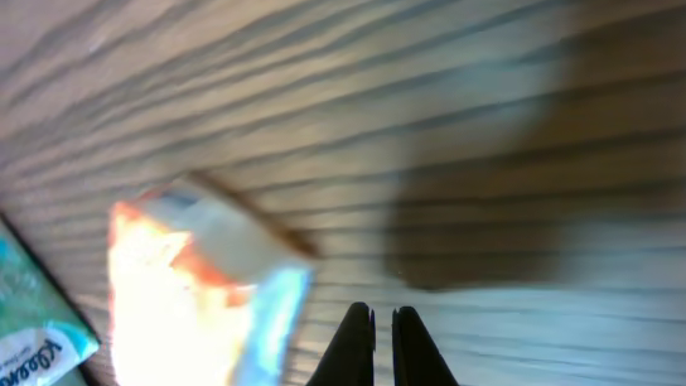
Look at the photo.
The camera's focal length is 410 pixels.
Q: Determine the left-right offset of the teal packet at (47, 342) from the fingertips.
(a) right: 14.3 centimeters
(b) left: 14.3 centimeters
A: (b)
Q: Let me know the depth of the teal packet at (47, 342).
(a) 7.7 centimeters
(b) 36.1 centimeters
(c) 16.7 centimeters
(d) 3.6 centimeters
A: (c)
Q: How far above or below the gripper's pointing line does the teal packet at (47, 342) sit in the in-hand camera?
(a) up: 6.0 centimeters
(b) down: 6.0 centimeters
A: (b)
